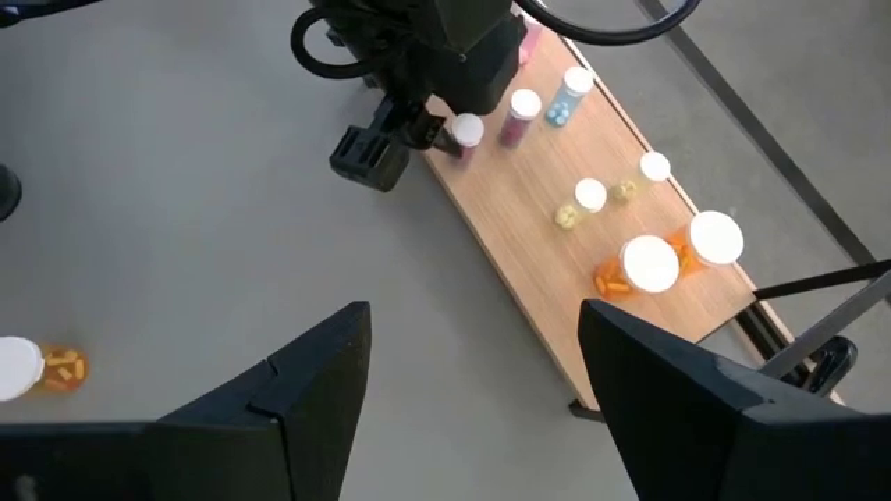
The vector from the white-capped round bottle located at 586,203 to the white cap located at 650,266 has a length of 68 millimeters.
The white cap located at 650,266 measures 44 millimeters across.
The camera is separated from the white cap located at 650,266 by 346 millimeters.
